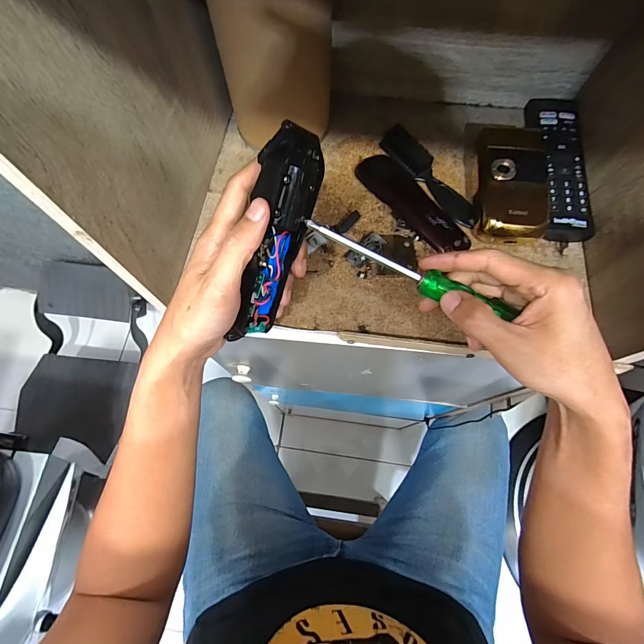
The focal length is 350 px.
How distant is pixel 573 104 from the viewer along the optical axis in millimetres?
377

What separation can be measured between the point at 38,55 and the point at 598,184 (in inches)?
16.65

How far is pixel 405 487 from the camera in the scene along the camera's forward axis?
58.8 centimetres

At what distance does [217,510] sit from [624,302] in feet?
1.82

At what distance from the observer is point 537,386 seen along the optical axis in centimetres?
24.0

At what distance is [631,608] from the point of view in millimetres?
288

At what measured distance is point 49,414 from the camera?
39.69 inches

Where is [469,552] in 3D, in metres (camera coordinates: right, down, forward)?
(0.210, 0.329, 0.500)

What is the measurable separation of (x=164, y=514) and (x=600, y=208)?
0.48 metres

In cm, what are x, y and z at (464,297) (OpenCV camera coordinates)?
(10.1, -1.7, 25.0)

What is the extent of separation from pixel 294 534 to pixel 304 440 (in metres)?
1.29

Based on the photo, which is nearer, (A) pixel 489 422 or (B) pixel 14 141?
(B) pixel 14 141

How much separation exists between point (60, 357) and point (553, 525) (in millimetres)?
1222

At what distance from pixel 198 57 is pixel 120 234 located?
0.19 metres

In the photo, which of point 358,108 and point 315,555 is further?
point 315,555

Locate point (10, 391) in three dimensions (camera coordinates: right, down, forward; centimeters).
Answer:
(-104.3, 23.2, 117.6)

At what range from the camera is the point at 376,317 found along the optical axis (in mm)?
317

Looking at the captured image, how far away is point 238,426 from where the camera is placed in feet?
2.09

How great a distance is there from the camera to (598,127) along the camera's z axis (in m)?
0.34

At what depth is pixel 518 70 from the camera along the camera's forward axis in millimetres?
366

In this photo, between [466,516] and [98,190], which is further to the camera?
[466,516]

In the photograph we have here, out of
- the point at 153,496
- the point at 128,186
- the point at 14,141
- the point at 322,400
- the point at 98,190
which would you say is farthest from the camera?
the point at 322,400

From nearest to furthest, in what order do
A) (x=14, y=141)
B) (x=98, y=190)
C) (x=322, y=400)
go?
(x=14, y=141), (x=98, y=190), (x=322, y=400)
